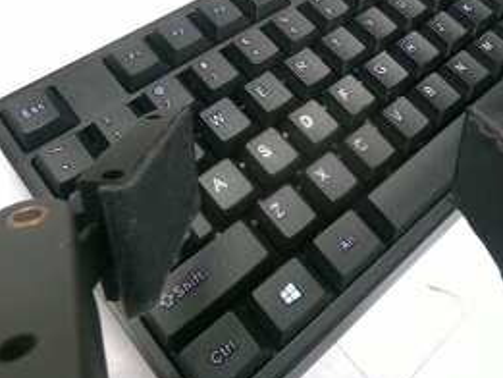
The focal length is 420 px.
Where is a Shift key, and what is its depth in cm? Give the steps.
Pixel: (207, 282)
Edge pixels: (153, 331), (257, 240)
Span in pixels = √((257 − 153)² + (331 − 240)²) = 138 px
Physical span ≈ 3.8 cm
Depth = focal length × physical span ÷ span in pixels = 420 × 3.8 ÷ 138 = 11.6 cm
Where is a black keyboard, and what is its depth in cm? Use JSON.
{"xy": [328, 62], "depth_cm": 16.2}
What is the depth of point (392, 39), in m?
0.170
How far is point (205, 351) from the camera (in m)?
0.112
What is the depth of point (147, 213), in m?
0.081
